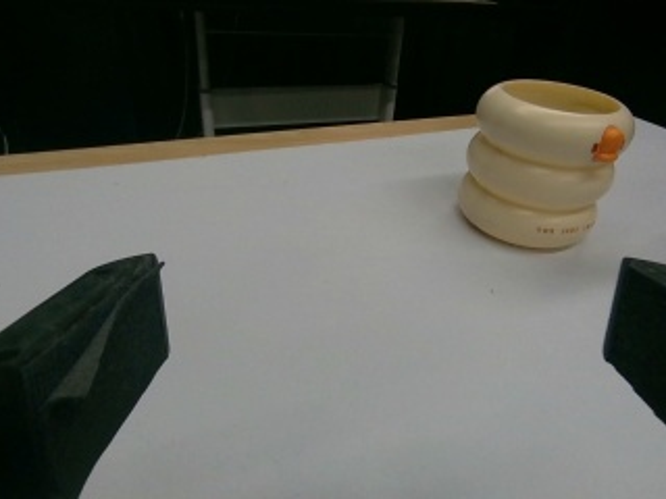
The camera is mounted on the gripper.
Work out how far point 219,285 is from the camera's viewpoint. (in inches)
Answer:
About 10.8 in from the camera.
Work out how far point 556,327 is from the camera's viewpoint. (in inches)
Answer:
About 10.3 in from the camera.
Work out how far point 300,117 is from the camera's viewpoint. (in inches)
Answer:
About 71.9 in from the camera.
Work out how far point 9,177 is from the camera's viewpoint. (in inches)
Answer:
About 14.6 in from the camera.
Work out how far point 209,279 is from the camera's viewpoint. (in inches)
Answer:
About 11.0 in from the camera.
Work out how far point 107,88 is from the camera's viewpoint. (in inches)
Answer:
About 57.3 in from the camera.
